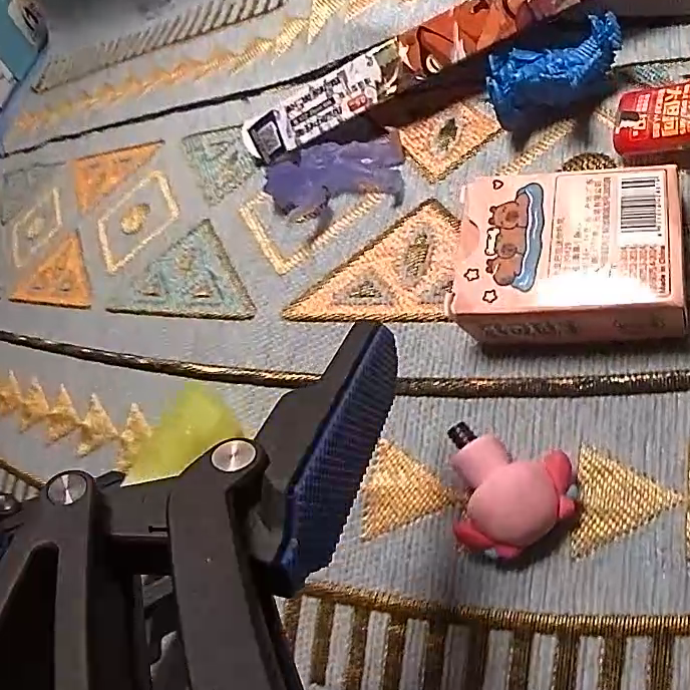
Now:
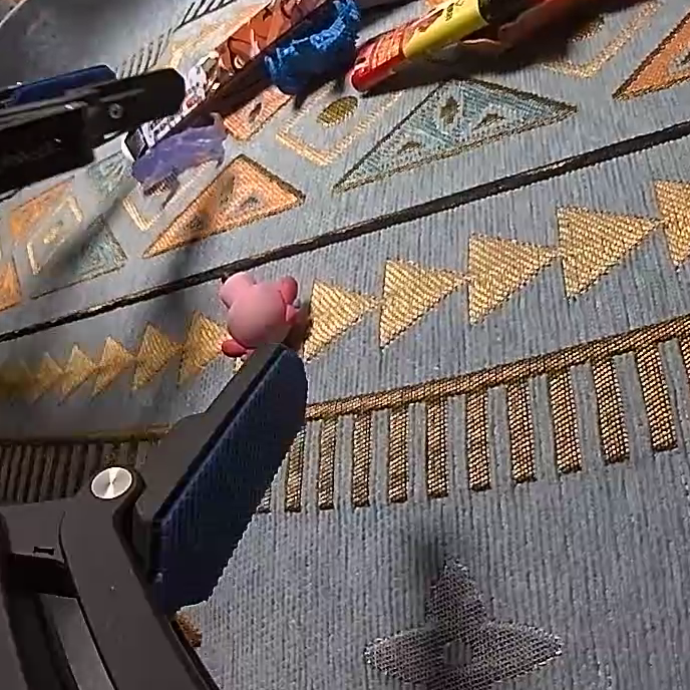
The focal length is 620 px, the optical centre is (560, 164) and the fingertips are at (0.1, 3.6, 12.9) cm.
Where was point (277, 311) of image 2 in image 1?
[548, 504]
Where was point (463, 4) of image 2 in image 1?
out of view
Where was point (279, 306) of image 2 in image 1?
[550, 496]
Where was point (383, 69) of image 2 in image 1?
[670, 142]
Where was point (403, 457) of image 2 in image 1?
out of view
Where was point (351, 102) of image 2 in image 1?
[605, 166]
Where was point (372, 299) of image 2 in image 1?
[673, 492]
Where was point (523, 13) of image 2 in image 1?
out of view
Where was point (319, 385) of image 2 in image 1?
[599, 591]
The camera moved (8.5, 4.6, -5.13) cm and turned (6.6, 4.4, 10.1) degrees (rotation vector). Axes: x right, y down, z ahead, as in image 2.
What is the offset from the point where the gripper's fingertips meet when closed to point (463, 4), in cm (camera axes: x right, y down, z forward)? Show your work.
Same point in image 1: out of view, so can't triangulate
Estimated depth ≈ 21.0 cm
Right of the camera ≈ -3.4 cm
Down from the camera ≈ -5.6 cm
Offset = (right, down, depth) - fingertips = (-3.4, -5.6, 21.0) - (0.1, 3.6, 12.9) = (-3.5, -9.2, 8.1) cm
If I closed now, would that point be between the fingertips? no
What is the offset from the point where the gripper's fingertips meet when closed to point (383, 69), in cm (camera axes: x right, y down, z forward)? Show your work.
Same point in image 1: (670, 142)
Lens distortion: small
Without the rotation = (670, 142) rotated by (-6.6, -4.4, -10.1) degrees = (622, 198)
Shift in x = 622 - 383 = 239 px
Pixels from centre = 622 - 560 = 62 px
Depth = (focal length * move right - pixels from centre * move ahead) / shift = (620 * 8.5 - 62 * (-5.13)) / 239 = (5270 - (-318.06)) / 239 = 5588.06 / 239 = 23.4 cm
Right of the camera ≈ -6.9 cm
Down from the camera ≈ -3.7 cm
Offset = (right, down, depth) - fingertips = (-6.9, -3.7, 23.4) - (0.1, 3.6, 12.9) = (-7.0, -7.3, 10.5) cm
If I closed now, would that point be between the fingertips? no
